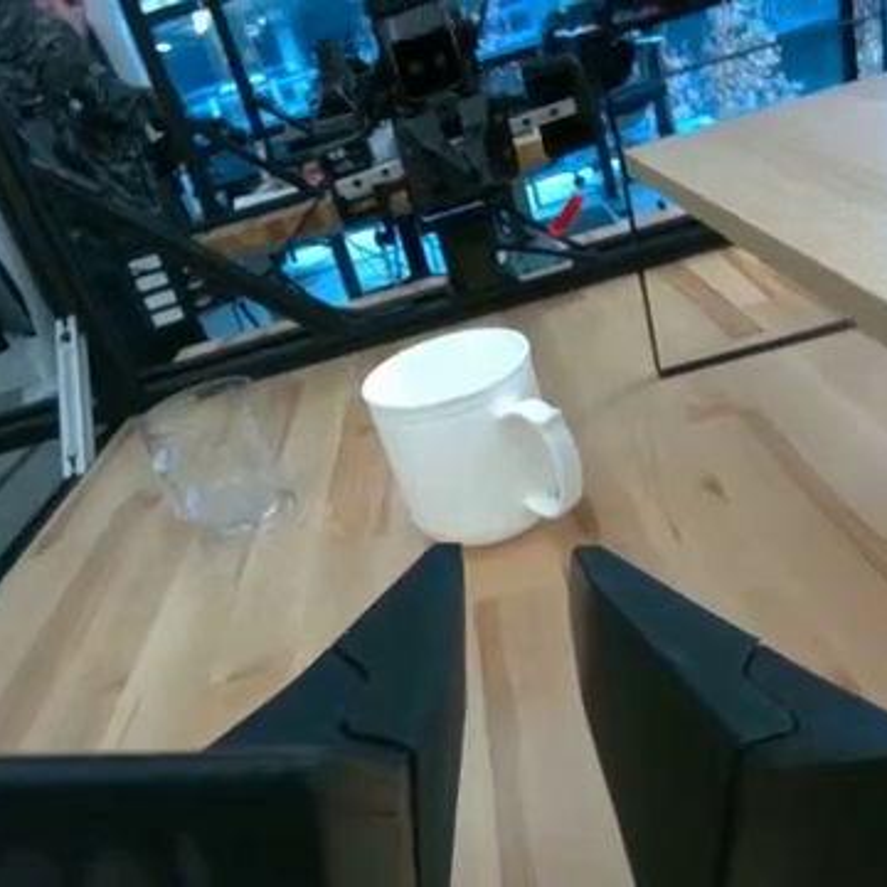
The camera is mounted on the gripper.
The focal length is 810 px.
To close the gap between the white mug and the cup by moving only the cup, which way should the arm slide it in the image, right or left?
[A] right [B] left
[A] right
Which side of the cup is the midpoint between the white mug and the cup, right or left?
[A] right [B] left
[A] right
